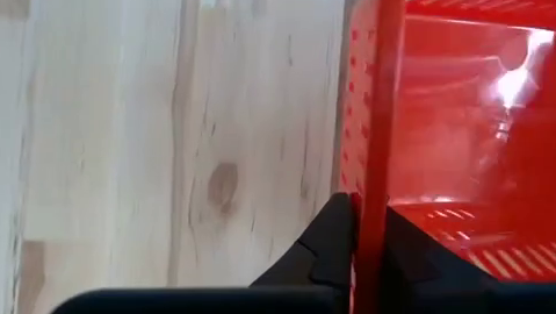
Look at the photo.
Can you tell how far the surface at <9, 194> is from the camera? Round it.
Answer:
23 centimetres
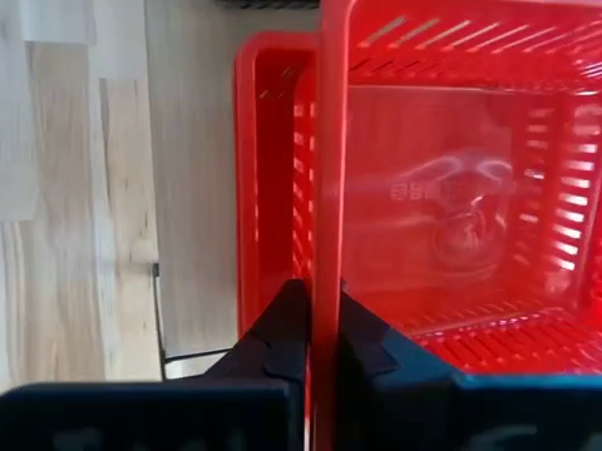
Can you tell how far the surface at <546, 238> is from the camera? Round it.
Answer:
22 centimetres
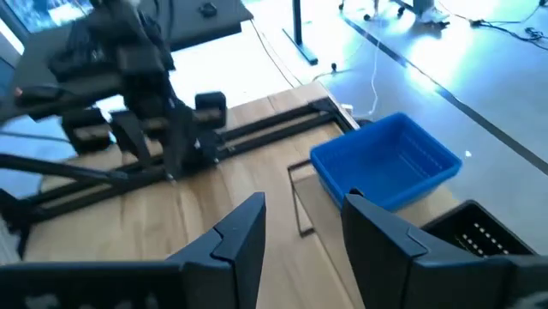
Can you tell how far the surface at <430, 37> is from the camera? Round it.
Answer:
265 centimetres
